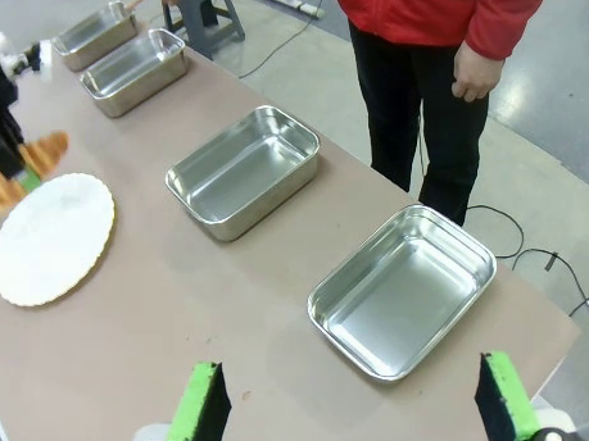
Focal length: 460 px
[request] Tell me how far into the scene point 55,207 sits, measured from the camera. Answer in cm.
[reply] 65.3 centimeters
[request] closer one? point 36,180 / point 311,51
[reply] point 36,180
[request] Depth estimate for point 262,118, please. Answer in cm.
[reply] 63.7 centimeters
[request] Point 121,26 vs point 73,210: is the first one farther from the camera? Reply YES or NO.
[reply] YES
